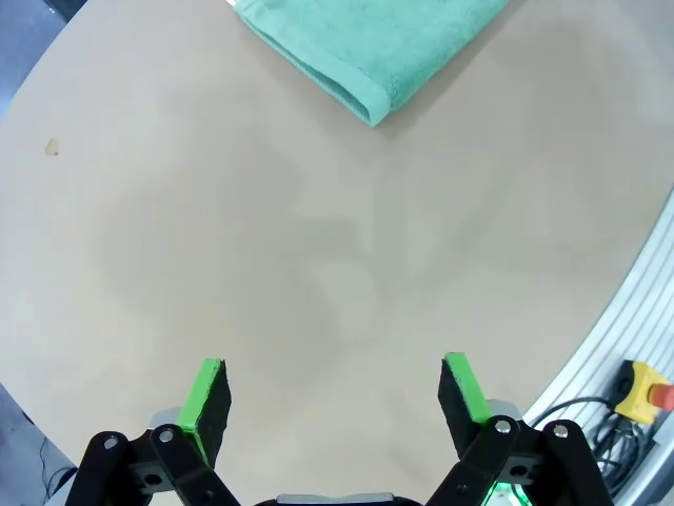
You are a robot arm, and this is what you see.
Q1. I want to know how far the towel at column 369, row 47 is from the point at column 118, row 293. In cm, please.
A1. Approx. 29.5 cm.

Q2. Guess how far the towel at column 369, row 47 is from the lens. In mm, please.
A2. Approx. 282 mm.

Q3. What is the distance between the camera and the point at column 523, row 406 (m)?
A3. Approx. 0.306 m.

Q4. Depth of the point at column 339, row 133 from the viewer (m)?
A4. Approx. 0.287 m.

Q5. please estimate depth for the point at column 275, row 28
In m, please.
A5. Approx. 0.278 m.

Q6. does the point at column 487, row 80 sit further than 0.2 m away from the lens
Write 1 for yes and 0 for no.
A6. 1

